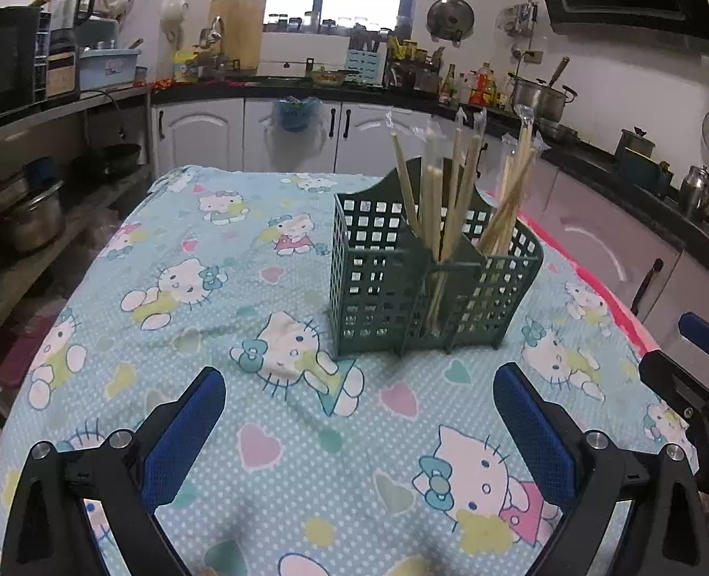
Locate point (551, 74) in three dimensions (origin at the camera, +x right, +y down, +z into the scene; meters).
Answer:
(0.982, -1.058, 1.158)

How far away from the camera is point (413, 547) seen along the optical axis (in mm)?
155

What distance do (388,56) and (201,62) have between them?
1047 mm

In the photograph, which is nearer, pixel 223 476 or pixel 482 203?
pixel 223 476

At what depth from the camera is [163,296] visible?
1.030 ft

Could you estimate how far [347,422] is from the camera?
0.231 meters

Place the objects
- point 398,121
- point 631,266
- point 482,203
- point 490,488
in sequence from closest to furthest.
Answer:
point 490,488 → point 482,203 → point 631,266 → point 398,121

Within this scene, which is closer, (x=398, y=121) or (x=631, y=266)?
(x=631, y=266)

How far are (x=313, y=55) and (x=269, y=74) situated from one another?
270 mm

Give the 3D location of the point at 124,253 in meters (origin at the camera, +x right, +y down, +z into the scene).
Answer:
(-0.315, -0.047, 0.369)

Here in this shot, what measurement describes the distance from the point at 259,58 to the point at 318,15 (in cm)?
44.6

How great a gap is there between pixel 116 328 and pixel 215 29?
61.10 inches

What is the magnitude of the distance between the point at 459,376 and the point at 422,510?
13.2 cm

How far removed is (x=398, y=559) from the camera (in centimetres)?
14.8

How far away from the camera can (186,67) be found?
1.320m

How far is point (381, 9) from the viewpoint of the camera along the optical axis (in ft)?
4.793

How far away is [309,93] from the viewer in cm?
119.3

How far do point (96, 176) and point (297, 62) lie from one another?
4.062 feet

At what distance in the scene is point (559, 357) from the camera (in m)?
0.310

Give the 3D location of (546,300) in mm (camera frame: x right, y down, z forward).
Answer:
(264, 17, 398)

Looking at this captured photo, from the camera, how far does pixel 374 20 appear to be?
1.493 metres

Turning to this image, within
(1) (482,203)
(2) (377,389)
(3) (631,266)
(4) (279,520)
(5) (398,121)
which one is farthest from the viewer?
(5) (398,121)
